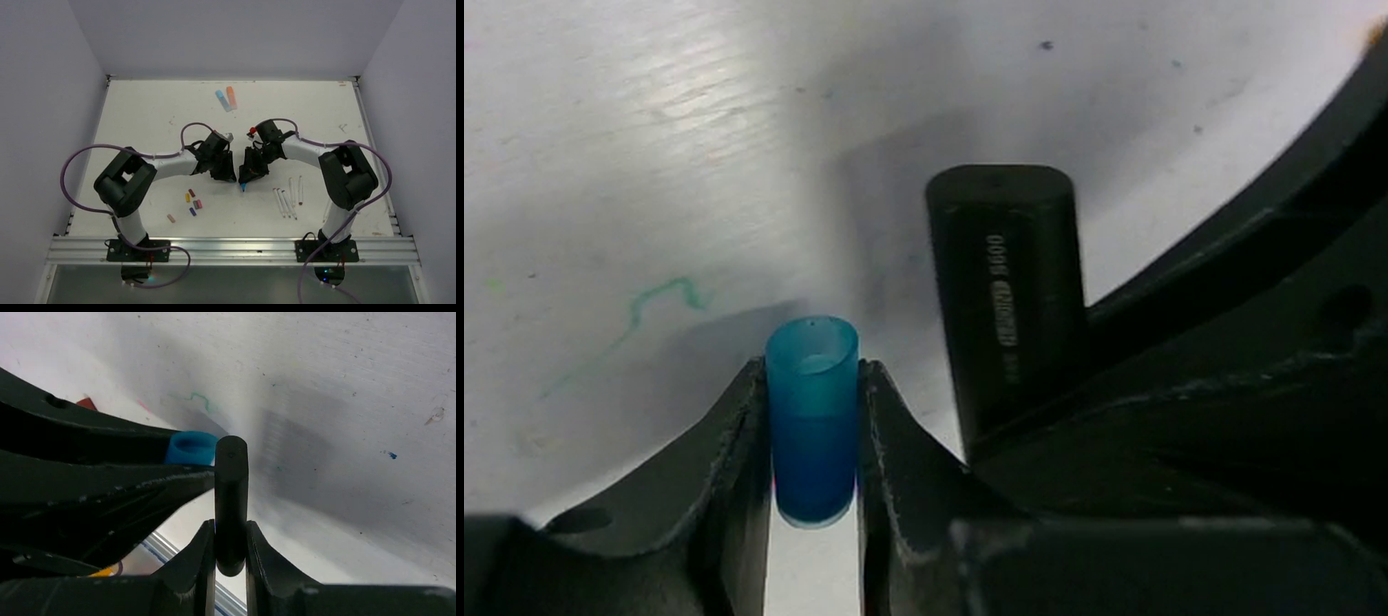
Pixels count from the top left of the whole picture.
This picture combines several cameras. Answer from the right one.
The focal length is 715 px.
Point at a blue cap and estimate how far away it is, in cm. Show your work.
Position in the image: (815, 421)
Edge pixels: (812, 317), (812, 527)
Size in the image = 527 - 317 = 210 px
Physical size: about 4.0 cm
Distance from the camera = focal length * physical size / size in the image = 715 * 4.0 / 210 = 13.6 cm
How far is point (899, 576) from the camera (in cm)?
6.3
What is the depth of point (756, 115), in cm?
13.0
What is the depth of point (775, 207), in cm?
14.0
